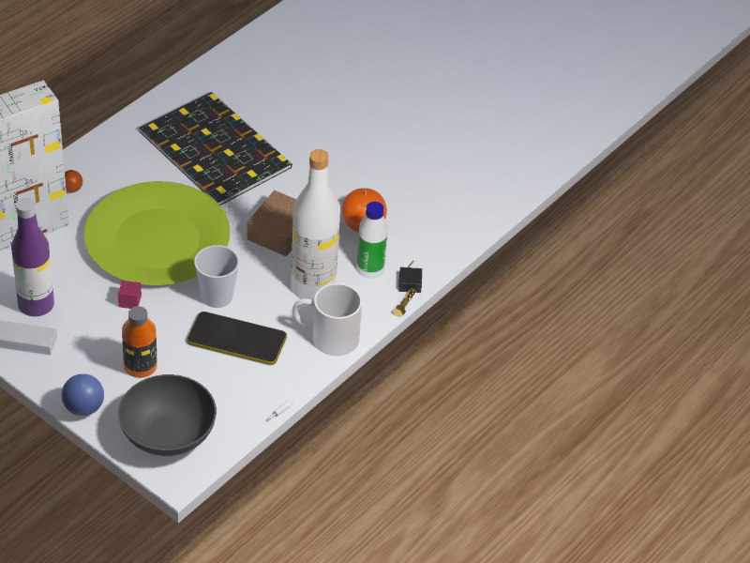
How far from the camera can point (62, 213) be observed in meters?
3.375

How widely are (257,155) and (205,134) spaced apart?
0.349 feet

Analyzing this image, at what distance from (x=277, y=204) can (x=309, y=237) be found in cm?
22.1

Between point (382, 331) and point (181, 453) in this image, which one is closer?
point (181, 453)

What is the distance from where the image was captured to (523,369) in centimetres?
403.2

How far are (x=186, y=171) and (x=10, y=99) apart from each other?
0.411 m

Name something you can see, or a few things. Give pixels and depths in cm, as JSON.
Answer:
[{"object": "plate", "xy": [154, 232], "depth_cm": 340.0}, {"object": "ball", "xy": [73, 181], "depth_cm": 343.2}]

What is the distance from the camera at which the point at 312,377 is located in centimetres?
320.1

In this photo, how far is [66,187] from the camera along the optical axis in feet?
11.272

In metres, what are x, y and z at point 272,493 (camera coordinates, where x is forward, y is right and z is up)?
(3.786, -0.196, -0.404)

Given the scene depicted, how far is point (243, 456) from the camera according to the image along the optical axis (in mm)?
3086

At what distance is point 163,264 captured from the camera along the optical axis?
3350mm

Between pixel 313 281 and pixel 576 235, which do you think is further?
pixel 576 235

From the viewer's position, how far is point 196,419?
311.7 cm

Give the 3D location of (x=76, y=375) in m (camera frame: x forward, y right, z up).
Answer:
(3.098, -0.467, -0.147)

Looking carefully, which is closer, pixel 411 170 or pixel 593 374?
pixel 411 170

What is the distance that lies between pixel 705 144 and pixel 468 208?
1.211 meters

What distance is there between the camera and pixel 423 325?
13.453 ft
